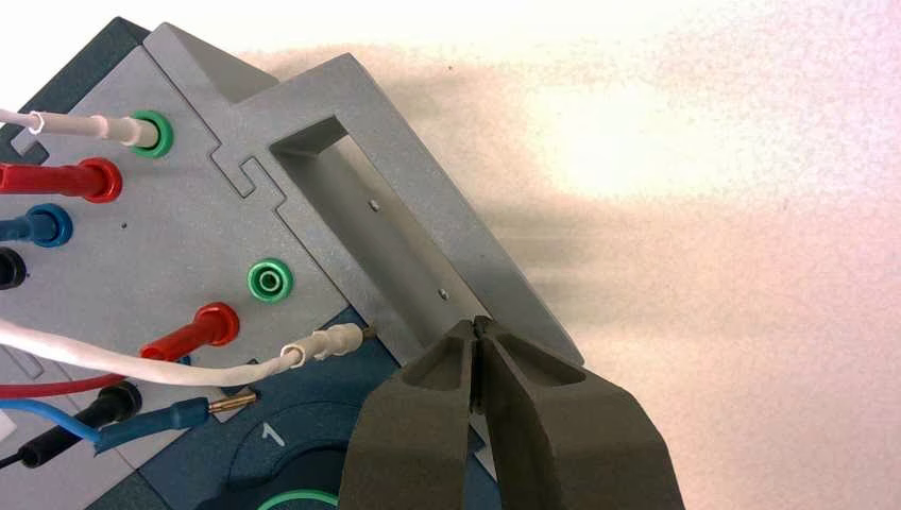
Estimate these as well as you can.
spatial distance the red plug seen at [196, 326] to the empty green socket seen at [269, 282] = 2.4 cm
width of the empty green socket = 1.4 cm
